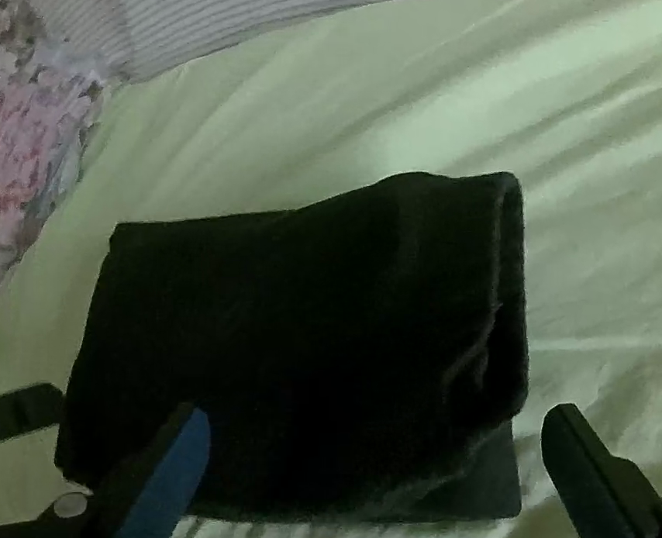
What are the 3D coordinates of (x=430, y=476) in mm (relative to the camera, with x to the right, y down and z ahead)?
(30, 64, 134)

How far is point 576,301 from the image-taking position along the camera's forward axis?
0.20m

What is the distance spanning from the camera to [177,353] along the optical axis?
0.681 ft

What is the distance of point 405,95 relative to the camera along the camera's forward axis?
0.29 m

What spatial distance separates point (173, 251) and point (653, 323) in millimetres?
233

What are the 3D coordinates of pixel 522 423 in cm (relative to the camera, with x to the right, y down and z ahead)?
(8.1, 6.6, 18.3)

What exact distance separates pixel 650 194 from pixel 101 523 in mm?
255

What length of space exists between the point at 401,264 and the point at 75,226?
39.7 centimetres

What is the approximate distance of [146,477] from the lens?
0.08 meters

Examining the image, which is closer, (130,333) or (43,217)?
(130,333)

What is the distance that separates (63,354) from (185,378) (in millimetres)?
217

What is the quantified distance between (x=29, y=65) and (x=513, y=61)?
1.891 feet

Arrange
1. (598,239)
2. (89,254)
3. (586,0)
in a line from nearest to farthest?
(598,239), (586,0), (89,254)

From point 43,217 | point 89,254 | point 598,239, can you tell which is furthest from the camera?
point 43,217

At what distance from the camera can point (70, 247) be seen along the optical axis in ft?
1.39

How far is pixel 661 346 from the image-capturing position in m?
0.17

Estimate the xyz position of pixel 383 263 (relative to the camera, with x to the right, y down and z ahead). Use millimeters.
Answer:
(18, -2, 168)

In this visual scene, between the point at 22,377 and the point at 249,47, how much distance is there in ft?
1.21

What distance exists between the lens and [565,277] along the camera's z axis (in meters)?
0.21

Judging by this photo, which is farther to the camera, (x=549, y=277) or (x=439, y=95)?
(x=439, y=95)

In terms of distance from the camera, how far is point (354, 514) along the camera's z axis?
0.504ft

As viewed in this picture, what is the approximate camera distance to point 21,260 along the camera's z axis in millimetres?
458

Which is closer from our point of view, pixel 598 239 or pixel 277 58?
pixel 598 239
